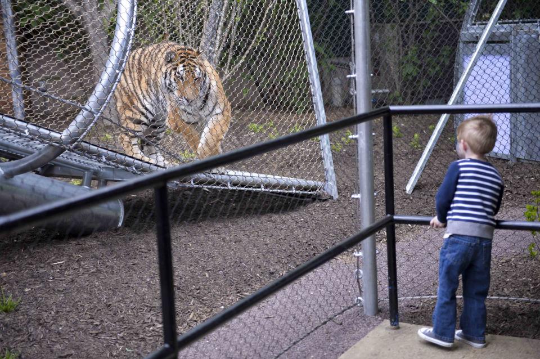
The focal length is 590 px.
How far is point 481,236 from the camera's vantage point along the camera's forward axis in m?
2.63

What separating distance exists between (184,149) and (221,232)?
0.96 m

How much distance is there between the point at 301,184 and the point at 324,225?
533mm

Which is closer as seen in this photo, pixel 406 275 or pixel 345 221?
pixel 406 275

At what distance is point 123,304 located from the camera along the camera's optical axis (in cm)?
381

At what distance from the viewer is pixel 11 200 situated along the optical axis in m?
4.28

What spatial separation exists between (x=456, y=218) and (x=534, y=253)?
1446 mm

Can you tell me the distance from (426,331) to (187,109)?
3.76 metres

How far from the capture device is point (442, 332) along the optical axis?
9.06ft

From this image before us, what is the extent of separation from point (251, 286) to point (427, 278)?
122 centimetres

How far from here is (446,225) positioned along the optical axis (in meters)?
2.73

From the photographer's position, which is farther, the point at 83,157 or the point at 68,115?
the point at 68,115

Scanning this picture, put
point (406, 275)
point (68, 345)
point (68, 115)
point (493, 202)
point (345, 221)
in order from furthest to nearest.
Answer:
point (68, 115)
point (345, 221)
point (406, 275)
point (68, 345)
point (493, 202)

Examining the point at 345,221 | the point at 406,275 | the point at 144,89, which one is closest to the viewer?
the point at 406,275

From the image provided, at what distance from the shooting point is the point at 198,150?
5.68 meters

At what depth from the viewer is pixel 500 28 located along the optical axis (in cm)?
679

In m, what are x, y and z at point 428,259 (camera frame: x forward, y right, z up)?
(4.39, 1.19, -0.60)

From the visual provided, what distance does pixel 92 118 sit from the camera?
414 cm

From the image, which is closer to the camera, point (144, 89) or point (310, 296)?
point (310, 296)

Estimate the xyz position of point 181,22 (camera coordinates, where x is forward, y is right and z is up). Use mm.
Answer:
(5141, -775, 1376)

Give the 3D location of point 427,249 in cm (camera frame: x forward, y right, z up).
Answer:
(459, 123, -55)

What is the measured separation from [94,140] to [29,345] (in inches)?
175

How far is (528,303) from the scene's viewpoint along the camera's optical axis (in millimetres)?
3418
